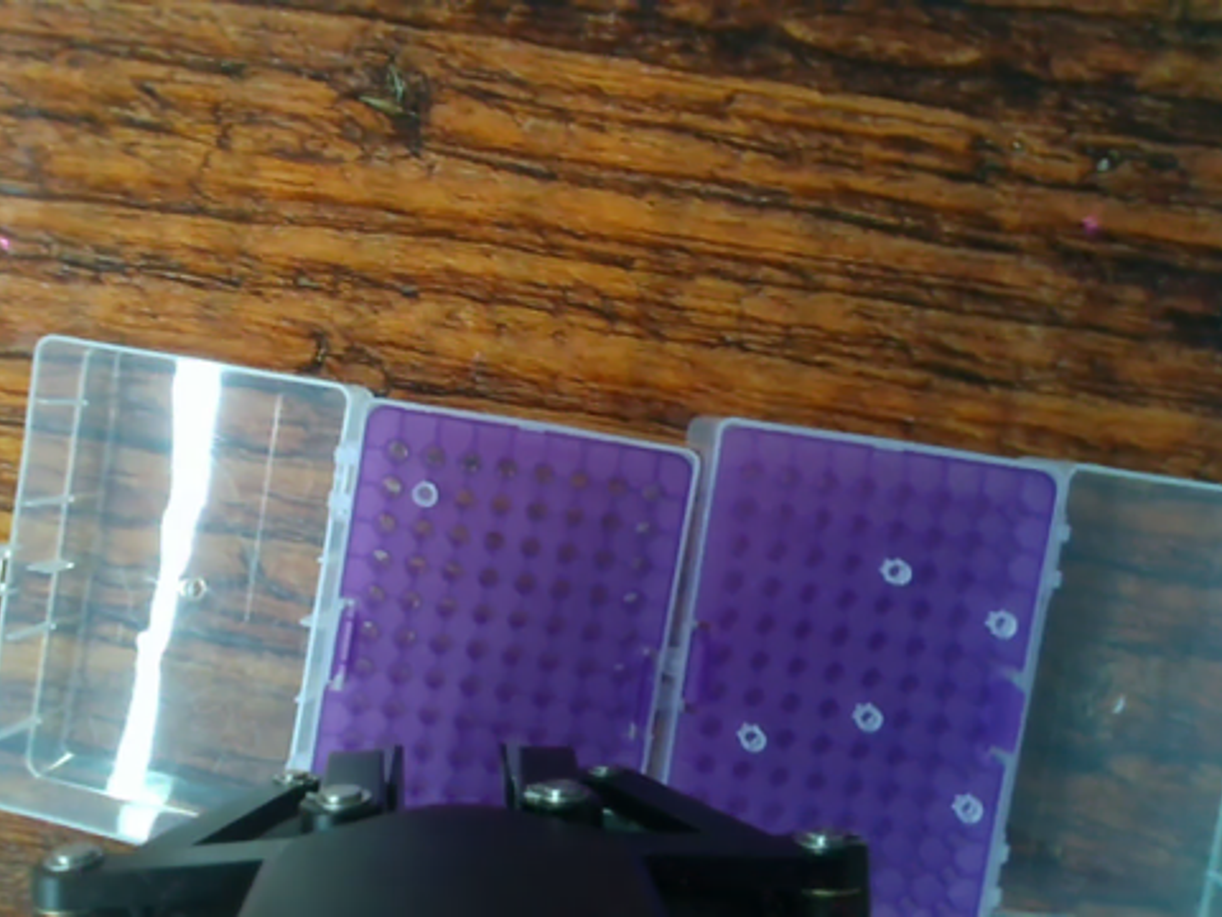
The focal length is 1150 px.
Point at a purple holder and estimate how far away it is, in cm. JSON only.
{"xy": [520, 518], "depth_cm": 27.7}
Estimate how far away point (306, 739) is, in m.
0.28
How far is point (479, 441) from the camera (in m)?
0.28
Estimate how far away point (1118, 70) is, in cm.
31.0
